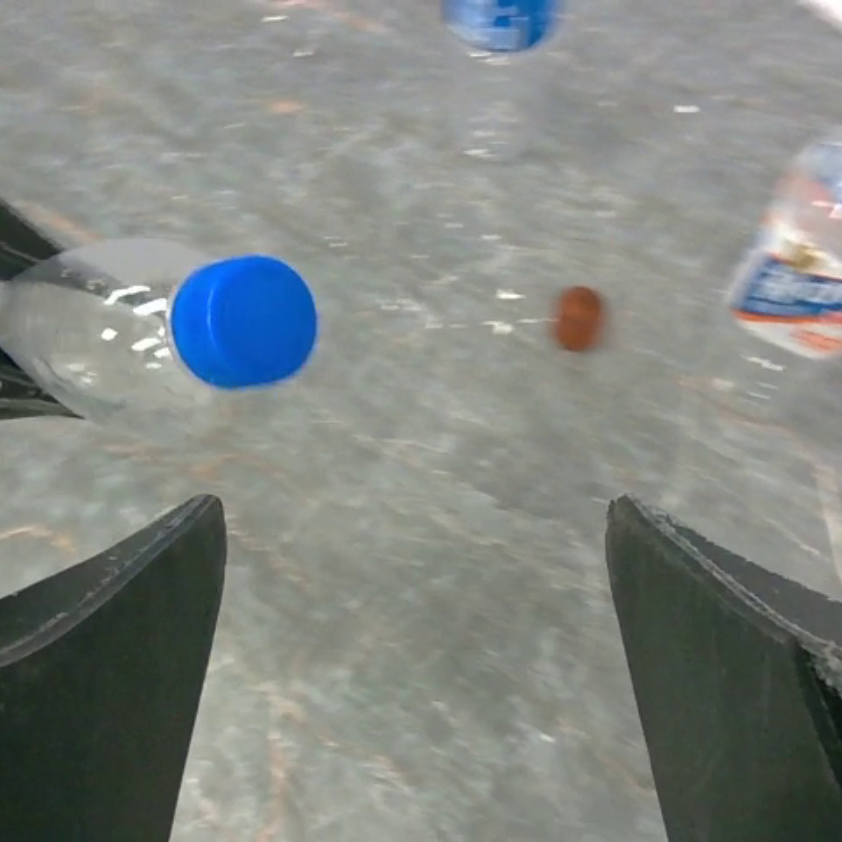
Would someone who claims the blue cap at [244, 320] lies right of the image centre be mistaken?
yes
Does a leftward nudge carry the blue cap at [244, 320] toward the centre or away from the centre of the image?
away from the centre
